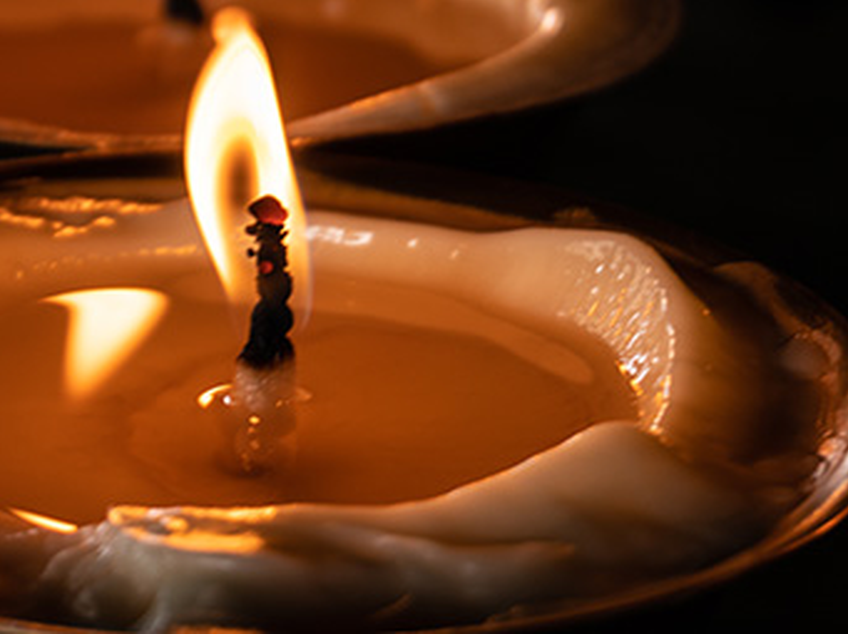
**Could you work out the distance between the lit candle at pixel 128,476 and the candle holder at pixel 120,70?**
7.6 centimeters

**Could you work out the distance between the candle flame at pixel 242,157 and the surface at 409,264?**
1.4 centimeters

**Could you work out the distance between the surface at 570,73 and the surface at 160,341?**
4.1 centimeters

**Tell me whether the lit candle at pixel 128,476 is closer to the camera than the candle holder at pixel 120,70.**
yes

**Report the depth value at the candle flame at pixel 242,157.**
19.0 centimeters

